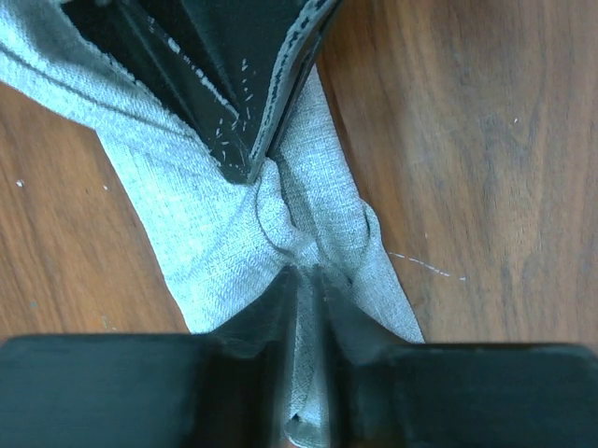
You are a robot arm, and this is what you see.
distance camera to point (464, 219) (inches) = 5.9
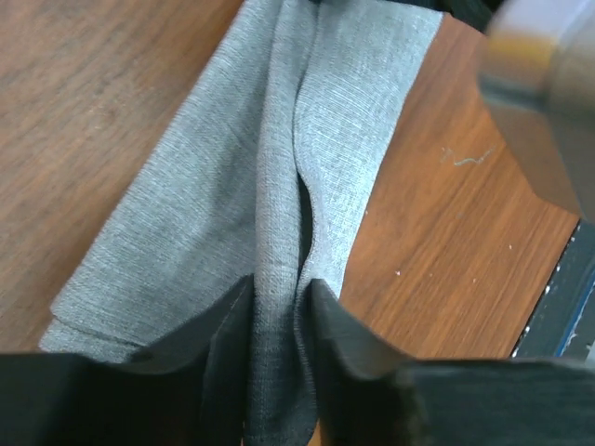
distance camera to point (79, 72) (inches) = 5.2
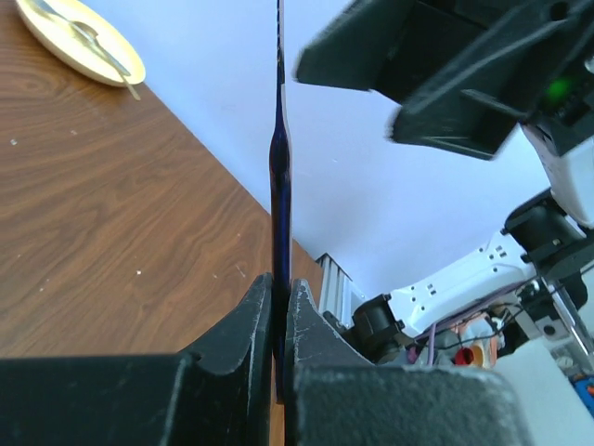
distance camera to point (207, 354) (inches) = 2.9
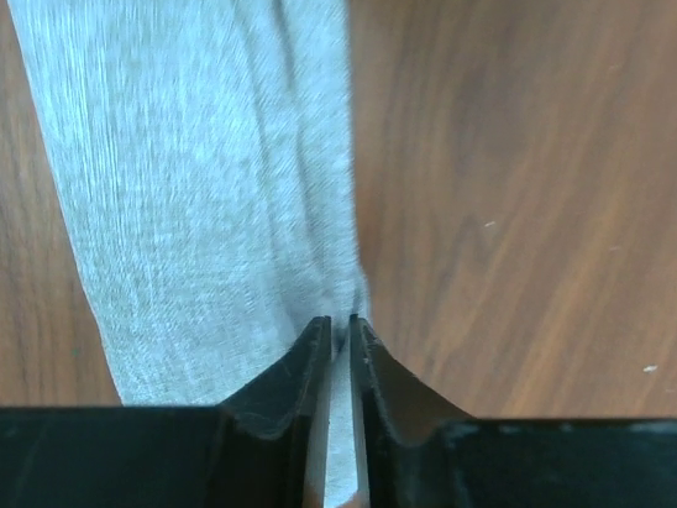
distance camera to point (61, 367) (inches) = 7.0
